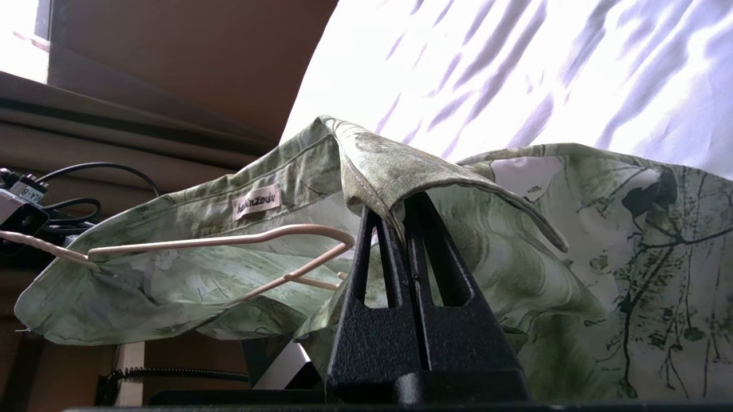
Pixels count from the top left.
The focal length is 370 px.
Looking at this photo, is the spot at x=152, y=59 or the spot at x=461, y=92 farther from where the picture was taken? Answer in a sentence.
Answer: In terms of distance to the camera, between the spot at x=152, y=59 and the spot at x=461, y=92 the larger belongs to the spot at x=152, y=59.
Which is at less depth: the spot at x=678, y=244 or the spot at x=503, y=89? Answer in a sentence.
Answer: Between the spot at x=678, y=244 and the spot at x=503, y=89, the one closer to the camera is the spot at x=678, y=244.
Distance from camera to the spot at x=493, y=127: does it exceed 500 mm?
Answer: No.
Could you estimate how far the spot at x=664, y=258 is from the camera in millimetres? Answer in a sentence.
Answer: Along the camera's viewing axis, the spot at x=664, y=258 is 186 mm out.
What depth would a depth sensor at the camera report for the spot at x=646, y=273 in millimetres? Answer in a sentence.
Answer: Along the camera's viewing axis, the spot at x=646, y=273 is 188 mm out.
